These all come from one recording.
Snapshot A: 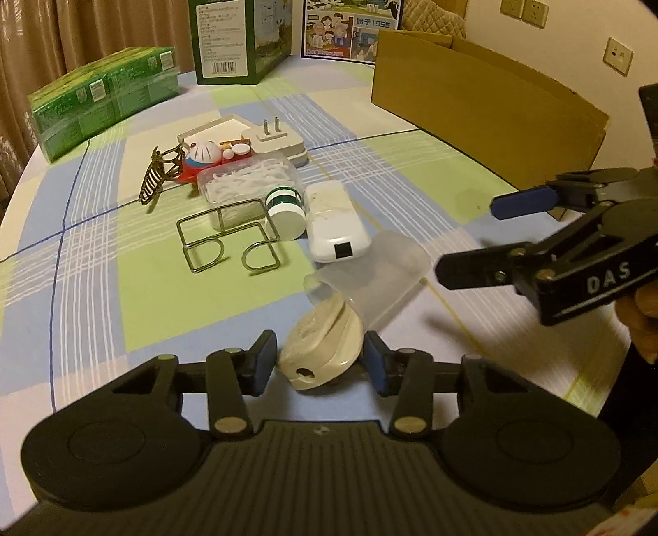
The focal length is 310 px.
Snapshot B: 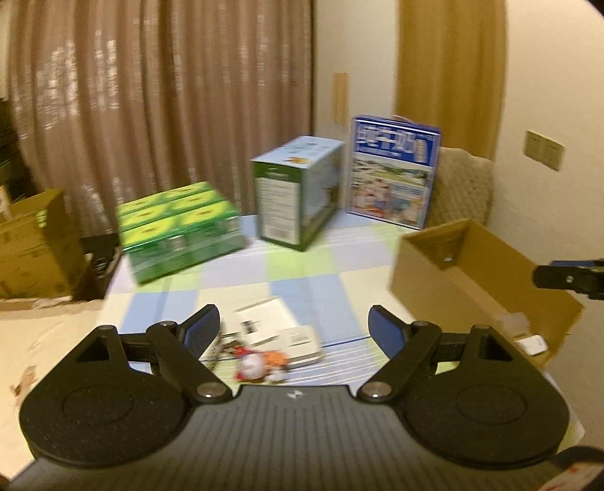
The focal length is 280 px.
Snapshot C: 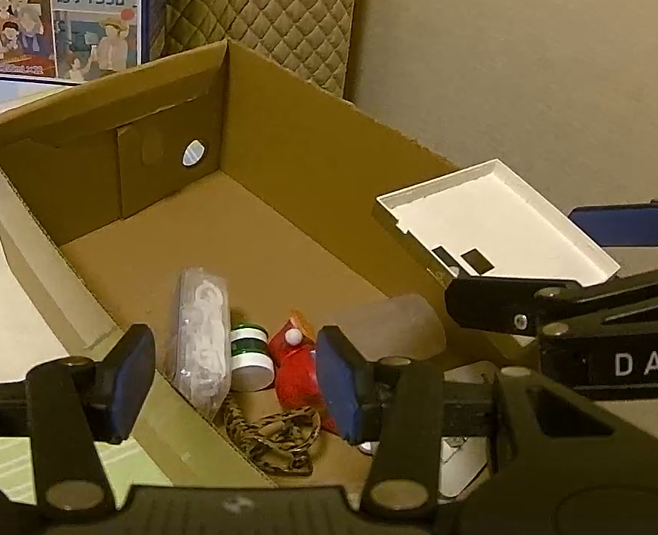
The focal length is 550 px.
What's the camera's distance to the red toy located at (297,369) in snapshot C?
12.3 inches
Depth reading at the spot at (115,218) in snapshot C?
16.3 inches
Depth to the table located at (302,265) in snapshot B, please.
24.2 inches
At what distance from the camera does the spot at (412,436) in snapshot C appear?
3.2 inches
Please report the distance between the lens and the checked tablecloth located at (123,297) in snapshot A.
7.8 inches
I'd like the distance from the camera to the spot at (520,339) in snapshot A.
7.5 inches
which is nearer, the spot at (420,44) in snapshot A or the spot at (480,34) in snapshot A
the spot at (420,44) in snapshot A
